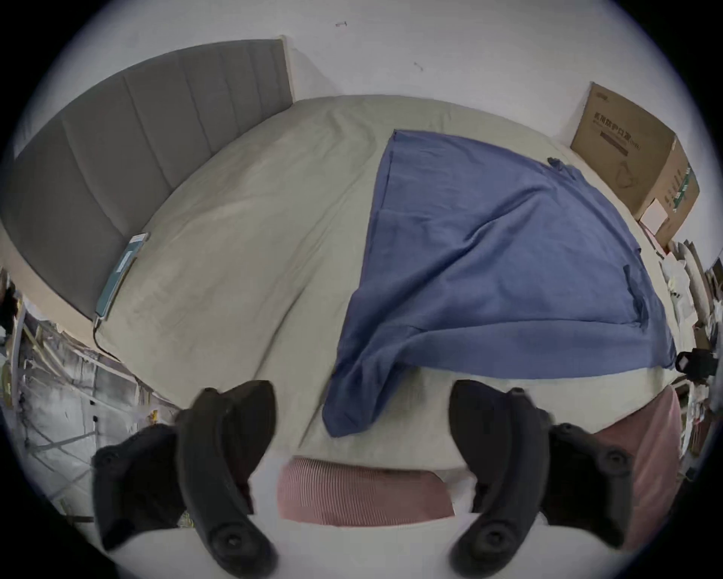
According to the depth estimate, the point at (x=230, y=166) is 33.2 cm from the camera.
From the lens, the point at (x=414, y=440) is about 11.5 cm away.
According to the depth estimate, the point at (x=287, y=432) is 11.8 cm from the camera.
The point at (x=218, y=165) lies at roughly 34.8 cm from the camera.
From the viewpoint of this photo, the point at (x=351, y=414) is 12.1 cm away.
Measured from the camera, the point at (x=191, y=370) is 13.7 cm away.
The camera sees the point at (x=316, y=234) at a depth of 20.6 cm.
